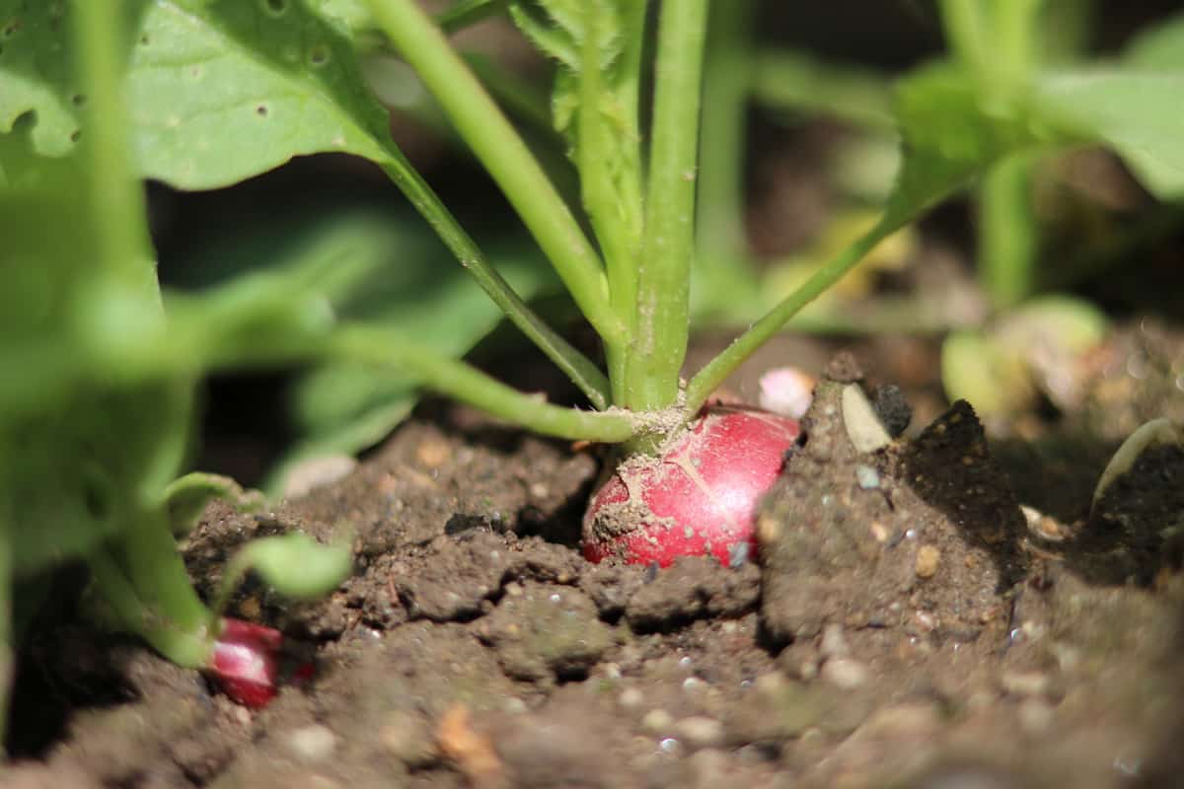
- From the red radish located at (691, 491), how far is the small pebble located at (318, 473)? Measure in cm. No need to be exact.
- 6cm
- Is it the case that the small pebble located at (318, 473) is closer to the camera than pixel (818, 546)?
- Nope
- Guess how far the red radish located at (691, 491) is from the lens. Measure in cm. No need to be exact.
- 22cm
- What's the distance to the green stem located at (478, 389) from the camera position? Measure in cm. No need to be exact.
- 20cm
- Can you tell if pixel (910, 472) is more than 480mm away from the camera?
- Nope
